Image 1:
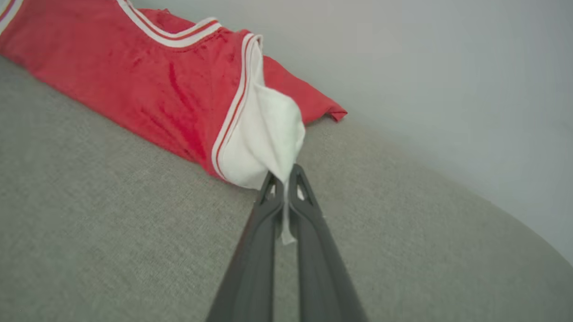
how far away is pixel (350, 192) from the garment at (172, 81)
22.7 centimetres

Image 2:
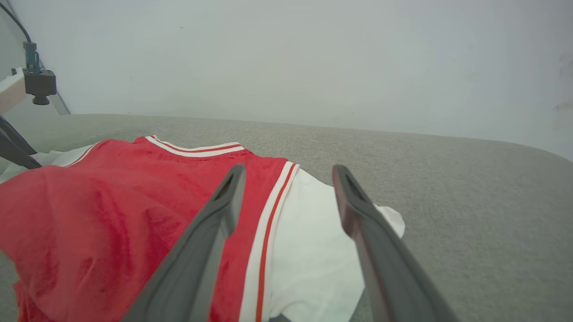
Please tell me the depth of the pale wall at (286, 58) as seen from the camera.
50.1 centimetres

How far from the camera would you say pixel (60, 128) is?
41.4 centimetres

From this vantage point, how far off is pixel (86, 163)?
28.2 centimetres

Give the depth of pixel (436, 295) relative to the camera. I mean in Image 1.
21.2 centimetres

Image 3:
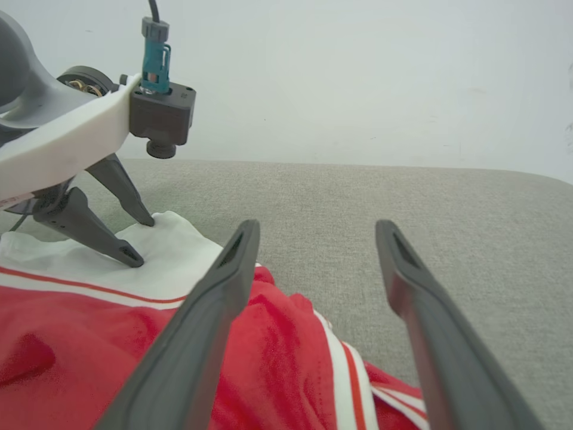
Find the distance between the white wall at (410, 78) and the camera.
46.6 centimetres

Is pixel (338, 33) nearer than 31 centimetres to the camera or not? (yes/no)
No

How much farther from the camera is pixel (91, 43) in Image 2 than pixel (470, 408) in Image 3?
53.7 centimetres

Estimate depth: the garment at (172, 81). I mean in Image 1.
23.8 centimetres

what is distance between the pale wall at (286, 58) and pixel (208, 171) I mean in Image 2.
36.0 centimetres

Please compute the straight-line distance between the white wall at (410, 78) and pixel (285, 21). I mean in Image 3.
22.3 centimetres

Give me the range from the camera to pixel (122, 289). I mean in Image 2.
11.2 centimetres

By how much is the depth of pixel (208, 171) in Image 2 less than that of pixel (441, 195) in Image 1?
3.9 centimetres

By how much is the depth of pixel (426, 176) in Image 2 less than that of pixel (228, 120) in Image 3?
29.4 centimetres

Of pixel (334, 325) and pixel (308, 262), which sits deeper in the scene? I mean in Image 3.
Pixel (308, 262)

